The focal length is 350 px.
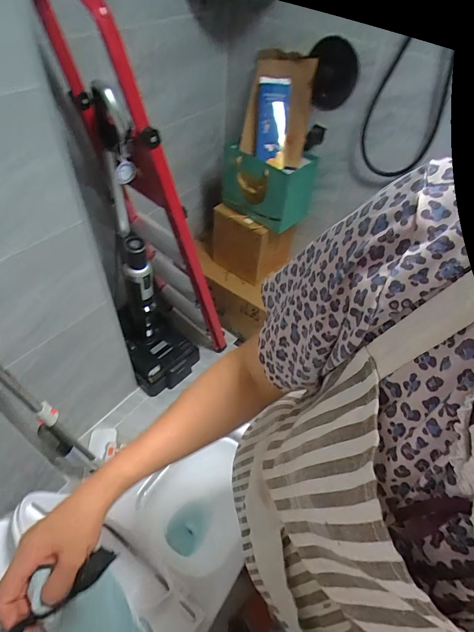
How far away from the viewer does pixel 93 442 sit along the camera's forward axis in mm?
1410

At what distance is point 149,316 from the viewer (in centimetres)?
180.1

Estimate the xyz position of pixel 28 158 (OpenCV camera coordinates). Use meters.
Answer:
(-0.436, -0.329, 0.737)

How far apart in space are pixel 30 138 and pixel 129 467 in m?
0.68

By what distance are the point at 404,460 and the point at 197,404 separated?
0.836 feet

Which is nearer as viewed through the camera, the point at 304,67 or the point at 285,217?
the point at 304,67

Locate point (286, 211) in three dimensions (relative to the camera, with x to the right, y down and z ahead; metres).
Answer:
(0.190, -0.398, 1.346)

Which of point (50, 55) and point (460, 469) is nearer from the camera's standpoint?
point (460, 469)

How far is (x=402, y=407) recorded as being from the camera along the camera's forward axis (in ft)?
0.70

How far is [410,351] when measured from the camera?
0.688 ft

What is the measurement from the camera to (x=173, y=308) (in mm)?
1856

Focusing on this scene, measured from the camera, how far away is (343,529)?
0.23 meters

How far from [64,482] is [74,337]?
0.58m

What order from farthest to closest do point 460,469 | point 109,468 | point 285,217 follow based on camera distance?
1. point 285,217
2. point 109,468
3. point 460,469

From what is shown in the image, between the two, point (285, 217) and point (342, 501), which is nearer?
point (342, 501)

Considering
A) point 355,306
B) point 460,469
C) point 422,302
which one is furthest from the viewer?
point 355,306

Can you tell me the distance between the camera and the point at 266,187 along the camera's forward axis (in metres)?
1.30

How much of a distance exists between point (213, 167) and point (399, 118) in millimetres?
940

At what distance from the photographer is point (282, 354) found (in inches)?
13.38

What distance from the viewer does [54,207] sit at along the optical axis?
2.845 ft

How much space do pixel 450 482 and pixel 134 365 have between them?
58.26 inches

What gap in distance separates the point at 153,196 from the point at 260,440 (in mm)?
803

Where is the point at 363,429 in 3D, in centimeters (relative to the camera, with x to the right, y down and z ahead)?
(8.1, 7.3, 22.6)
